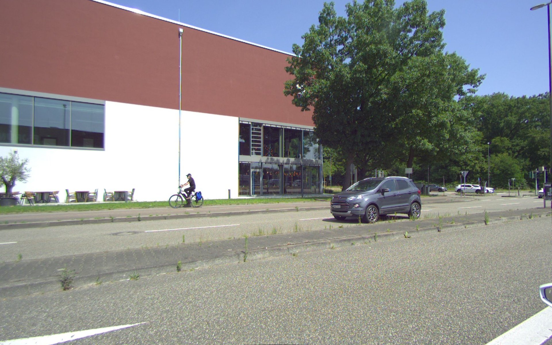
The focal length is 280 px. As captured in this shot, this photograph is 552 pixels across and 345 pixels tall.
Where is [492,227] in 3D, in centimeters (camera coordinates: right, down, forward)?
(629, 150, 829)

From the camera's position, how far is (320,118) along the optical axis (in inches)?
922

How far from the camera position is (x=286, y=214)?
1289cm

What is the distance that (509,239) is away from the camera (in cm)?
688

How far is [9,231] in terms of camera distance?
859 centimetres

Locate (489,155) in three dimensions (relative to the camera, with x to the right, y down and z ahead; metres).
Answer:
(48.90, -4.16, 65.38)

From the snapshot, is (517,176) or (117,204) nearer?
(117,204)

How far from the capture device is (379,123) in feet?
71.2

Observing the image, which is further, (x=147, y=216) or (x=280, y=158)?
(x=280, y=158)

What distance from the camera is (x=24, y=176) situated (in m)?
15.8

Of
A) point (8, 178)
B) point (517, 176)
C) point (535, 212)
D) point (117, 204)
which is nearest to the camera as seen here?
point (535, 212)

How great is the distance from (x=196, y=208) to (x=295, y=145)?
21.8 meters

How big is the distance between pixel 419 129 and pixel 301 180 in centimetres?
1492

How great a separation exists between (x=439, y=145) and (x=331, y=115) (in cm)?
1953

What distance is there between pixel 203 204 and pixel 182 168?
9.55 meters

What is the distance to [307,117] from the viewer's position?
30.8 meters

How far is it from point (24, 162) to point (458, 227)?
24.5 metres

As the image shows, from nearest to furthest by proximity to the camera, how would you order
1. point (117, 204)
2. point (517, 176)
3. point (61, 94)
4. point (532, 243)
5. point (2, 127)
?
point (532, 243) < point (117, 204) < point (61, 94) < point (2, 127) < point (517, 176)

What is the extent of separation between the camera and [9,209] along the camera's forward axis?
12.2m

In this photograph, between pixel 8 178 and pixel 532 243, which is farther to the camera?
pixel 8 178

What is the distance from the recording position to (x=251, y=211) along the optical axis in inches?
573

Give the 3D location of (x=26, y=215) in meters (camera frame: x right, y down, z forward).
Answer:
(-9.78, 1.53, 11.02)

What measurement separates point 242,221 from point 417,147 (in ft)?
101
